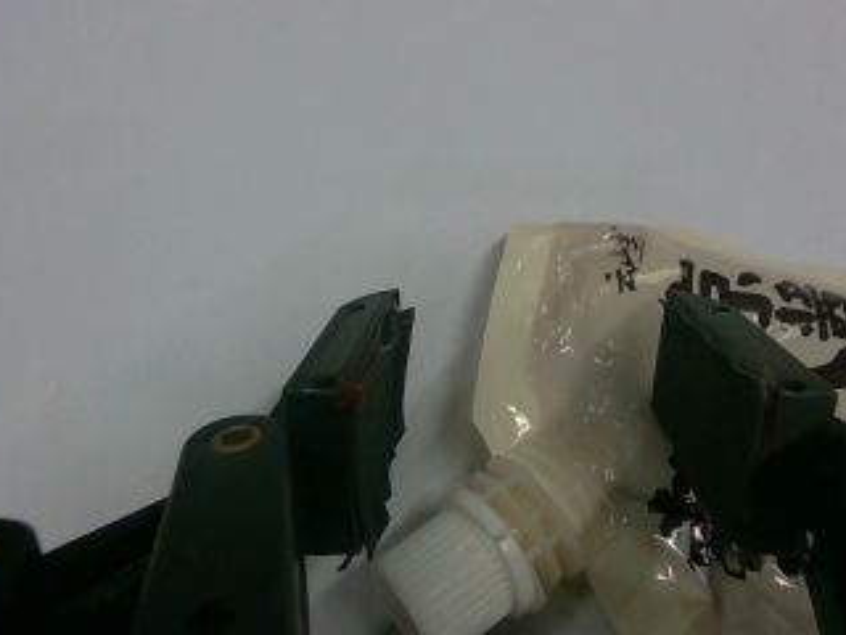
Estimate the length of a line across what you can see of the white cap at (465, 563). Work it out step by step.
Actual span ≈ 1.9 cm
Edge pixels: (390, 597), (514, 542)
Span in pixels = sqrt((514 - 390)^2 + (597 - 542)^2) = 136 px
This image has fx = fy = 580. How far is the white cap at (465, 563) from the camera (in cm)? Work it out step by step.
Distance from the camera = focal length * actual span / span in pixels = 580 * 1.9 / 136 = 8.1 cm
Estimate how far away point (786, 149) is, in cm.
15.7
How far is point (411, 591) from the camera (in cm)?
8.2
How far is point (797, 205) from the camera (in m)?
0.15
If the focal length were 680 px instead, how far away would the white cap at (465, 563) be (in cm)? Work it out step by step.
Distance from the camera = focal length * actual span / span in pixels = 680 * 1.9 / 136 = 9.5 cm
